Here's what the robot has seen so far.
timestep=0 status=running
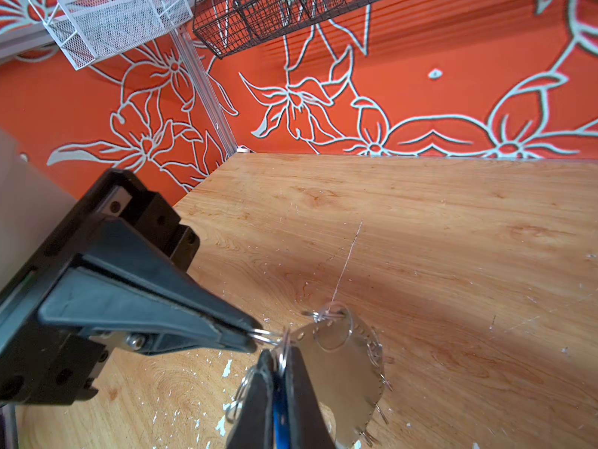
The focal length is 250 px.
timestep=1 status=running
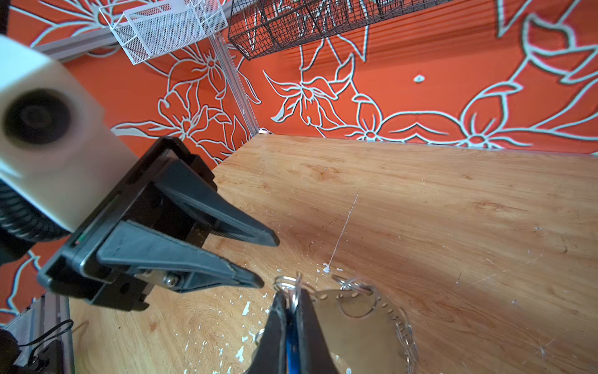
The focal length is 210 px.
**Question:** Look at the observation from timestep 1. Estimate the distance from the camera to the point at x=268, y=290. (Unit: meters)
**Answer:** 0.345

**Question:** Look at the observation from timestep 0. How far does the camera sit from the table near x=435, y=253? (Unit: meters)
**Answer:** 0.357

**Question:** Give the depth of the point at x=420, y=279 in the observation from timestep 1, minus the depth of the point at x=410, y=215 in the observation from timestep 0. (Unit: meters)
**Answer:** -0.132

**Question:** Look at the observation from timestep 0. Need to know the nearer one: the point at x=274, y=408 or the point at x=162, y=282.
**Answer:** point at x=274, y=408

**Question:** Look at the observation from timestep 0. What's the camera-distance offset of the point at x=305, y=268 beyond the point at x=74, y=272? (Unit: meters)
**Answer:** 0.306

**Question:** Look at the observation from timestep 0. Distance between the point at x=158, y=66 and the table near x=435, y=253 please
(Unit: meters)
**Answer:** 0.790

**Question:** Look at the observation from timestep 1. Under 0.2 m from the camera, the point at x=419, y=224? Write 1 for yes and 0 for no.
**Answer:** 0

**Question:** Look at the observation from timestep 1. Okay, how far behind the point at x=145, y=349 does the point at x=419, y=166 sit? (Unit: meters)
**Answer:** 0.115

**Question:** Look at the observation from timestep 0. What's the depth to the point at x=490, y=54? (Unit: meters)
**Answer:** 0.397

